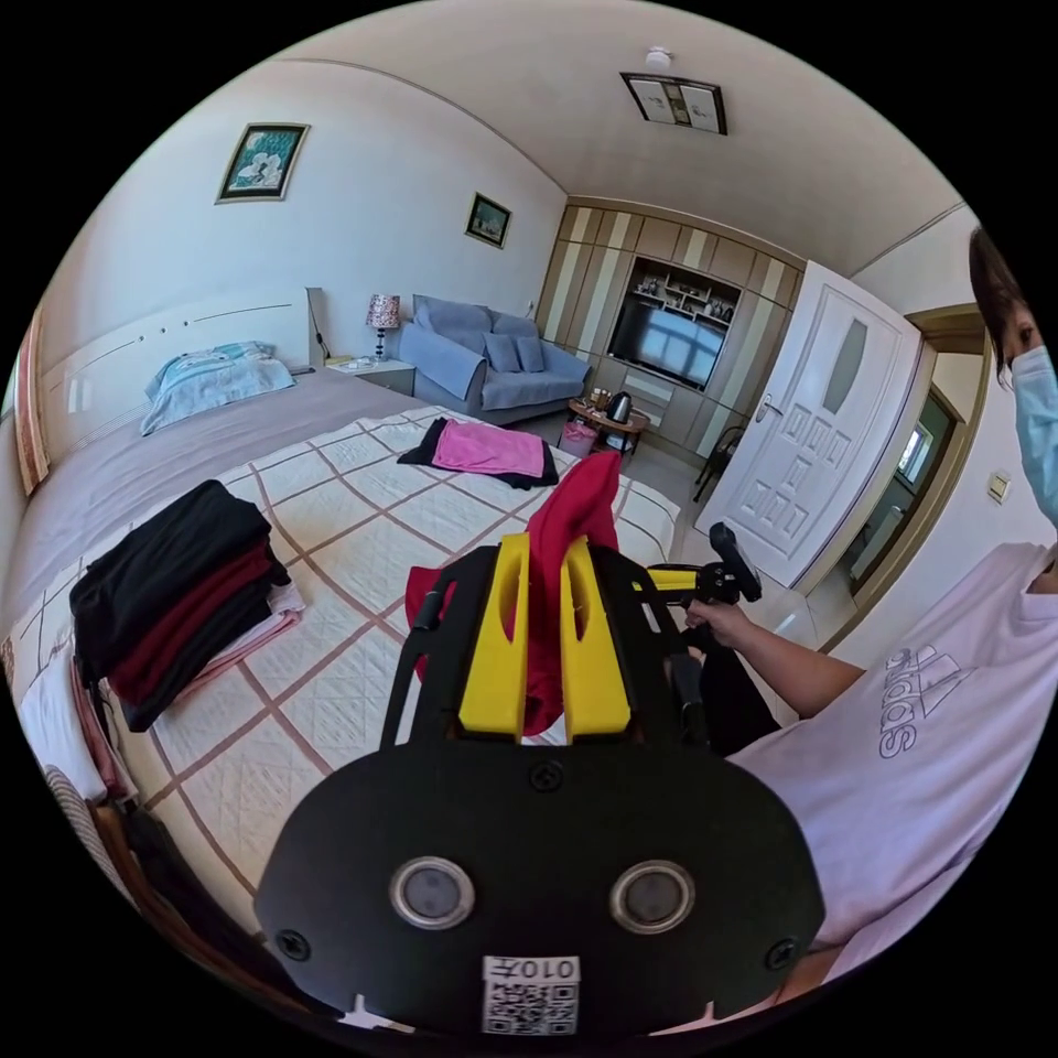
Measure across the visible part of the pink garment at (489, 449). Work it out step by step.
Physical size ≈ 30.4 cm
Edge pixels: (437, 443), (543, 456)
Apparent size = √((543 − 437)² + (456 − 443)²) = 107 px
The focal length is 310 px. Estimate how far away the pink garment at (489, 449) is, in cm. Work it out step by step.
Depth = focal length × physical size ÷ apparent size = 310 × 30.4 ÷ 107 = 88.1 cm
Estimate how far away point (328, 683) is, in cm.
30.6
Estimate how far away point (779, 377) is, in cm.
141.2
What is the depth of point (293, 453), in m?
0.688
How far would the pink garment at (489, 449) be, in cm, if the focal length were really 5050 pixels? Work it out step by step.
Depth = focal length × physical size ÷ apparent size = 5050 × 30.4 ÷ 107 = 1434.8 cm
